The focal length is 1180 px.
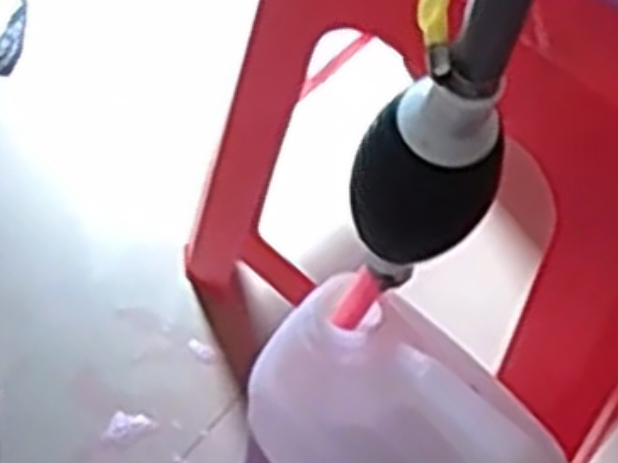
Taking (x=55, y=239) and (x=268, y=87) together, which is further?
(x=55, y=239)

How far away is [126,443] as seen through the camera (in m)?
0.94

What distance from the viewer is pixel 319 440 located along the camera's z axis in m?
0.69

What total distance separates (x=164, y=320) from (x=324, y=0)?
0.42 metres

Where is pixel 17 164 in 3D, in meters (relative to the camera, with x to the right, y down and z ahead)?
(-0.286, -0.066, 1.145)

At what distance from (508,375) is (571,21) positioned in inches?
10.58

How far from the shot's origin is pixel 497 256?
2.776ft

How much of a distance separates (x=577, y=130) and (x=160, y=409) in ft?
1.61

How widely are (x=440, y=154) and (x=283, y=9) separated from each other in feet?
0.86

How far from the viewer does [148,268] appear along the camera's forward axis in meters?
1.17

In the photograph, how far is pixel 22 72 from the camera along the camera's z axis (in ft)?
3.74

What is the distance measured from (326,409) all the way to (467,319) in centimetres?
21.6

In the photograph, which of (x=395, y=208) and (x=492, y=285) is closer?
(x=395, y=208)

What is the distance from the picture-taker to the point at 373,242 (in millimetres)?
537

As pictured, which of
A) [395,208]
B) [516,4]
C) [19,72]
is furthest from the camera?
[19,72]

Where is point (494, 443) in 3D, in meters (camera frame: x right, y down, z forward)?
(0.096, 0.110, 0.627)

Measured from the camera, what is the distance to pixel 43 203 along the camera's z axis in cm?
115.4

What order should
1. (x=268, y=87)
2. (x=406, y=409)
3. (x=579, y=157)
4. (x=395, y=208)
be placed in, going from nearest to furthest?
(x=395, y=208) < (x=579, y=157) < (x=406, y=409) < (x=268, y=87)

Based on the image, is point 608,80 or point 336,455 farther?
point 336,455

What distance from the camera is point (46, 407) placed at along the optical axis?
3.110 feet

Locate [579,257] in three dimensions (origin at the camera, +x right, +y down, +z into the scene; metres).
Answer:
(0.142, 0.014, 0.632)

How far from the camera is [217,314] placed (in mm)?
985

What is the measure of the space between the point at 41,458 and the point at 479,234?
387 millimetres
